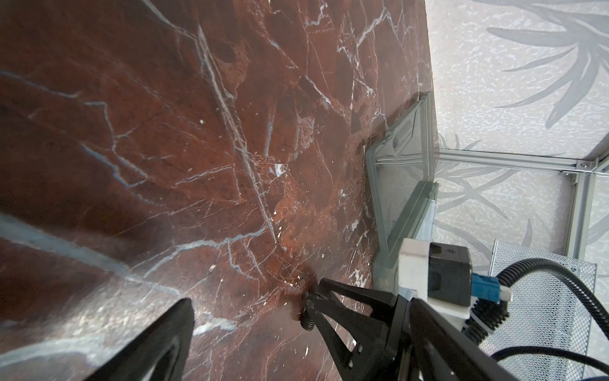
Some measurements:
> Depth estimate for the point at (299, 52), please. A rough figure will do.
16 cm
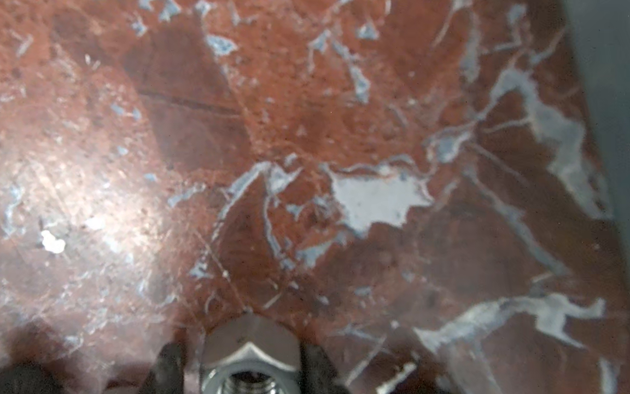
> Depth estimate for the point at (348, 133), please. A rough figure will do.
8 cm
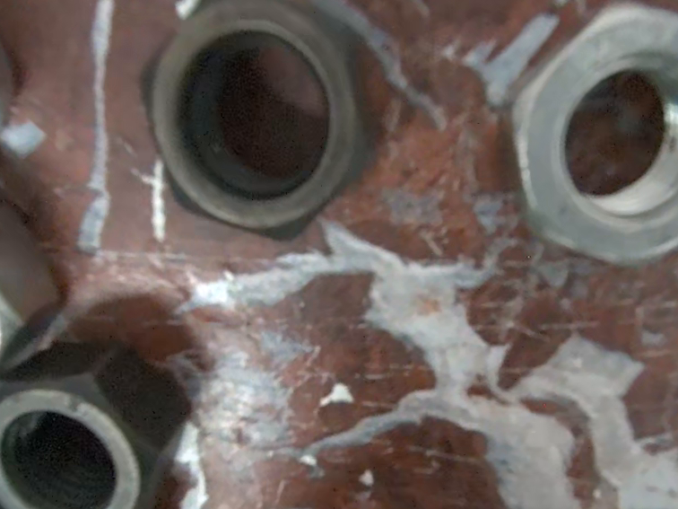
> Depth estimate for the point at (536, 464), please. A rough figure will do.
9 cm
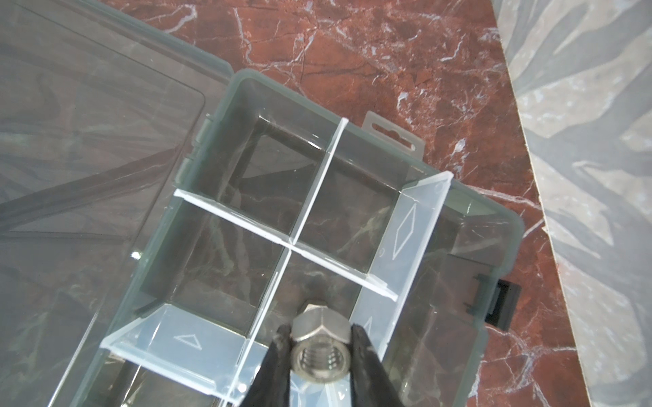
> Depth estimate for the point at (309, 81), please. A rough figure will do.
19 cm
